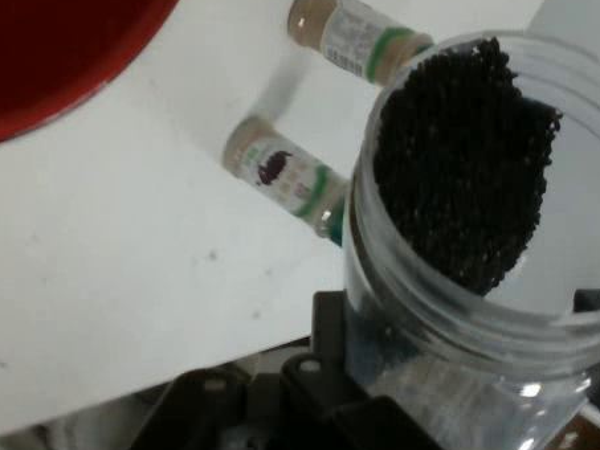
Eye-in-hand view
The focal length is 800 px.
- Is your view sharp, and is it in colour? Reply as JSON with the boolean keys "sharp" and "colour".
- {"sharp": false, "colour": true}
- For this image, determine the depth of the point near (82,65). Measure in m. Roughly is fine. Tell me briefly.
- It's roughly 0.26 metres from the lens.
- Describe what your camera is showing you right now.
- I'm looking down at a white surface with two small bottles that have green-banded labels lying on it, and part of a round red object in a corner. A clear, open jar with a mass of dark, grainy material at its mouth is close to the camera on the right. Black parts, probably my gripper, show along the bottom edge.
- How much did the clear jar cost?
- I can't tell the jar's price from the photo.
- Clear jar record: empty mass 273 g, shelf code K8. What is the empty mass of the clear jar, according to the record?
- The record gives the clear jar's empty mass as 273 g.
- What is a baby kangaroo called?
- A joey
